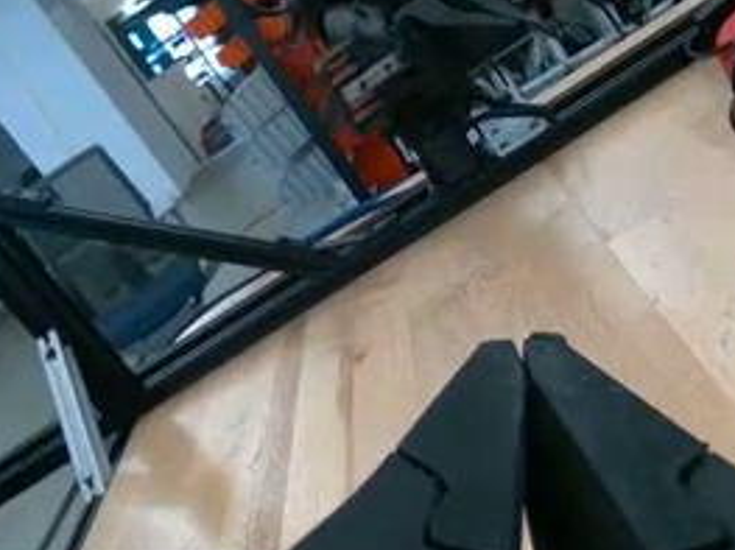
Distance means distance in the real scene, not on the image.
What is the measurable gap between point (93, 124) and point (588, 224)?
4.84 meters

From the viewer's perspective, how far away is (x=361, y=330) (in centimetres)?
67.8

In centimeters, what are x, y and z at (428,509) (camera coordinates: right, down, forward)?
(0.4, 1.7, 6.5)

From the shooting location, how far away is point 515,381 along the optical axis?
0.09 meters

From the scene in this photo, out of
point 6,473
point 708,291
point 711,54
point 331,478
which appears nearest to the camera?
point 708,291

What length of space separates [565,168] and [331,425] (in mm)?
279

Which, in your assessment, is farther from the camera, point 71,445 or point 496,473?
point 71,445

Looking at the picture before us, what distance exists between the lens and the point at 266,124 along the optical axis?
9.820 ft

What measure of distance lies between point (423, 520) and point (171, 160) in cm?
521.7

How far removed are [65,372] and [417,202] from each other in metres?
0.33

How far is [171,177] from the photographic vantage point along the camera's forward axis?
512.0cm

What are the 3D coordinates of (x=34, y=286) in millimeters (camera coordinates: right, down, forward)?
(-279, 8, 784)

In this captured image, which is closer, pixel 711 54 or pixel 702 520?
pixel 702 520

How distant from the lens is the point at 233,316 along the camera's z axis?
850 millimetres

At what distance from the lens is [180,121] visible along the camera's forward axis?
5070 millimetres

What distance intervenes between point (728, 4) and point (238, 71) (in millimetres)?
2491

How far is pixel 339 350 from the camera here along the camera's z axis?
2.199ft

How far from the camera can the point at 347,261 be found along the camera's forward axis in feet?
2.56

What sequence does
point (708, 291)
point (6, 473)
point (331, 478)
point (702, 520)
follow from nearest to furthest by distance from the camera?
point (702, 520)
point (708, 291)
point (331, 478)
point (6, 473)

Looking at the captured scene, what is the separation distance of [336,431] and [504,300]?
132 mm

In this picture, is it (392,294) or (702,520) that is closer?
(702,520)

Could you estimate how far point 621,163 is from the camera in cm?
63.7

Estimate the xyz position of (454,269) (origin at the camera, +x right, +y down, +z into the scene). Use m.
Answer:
(0.065, -0.005, 0.665)
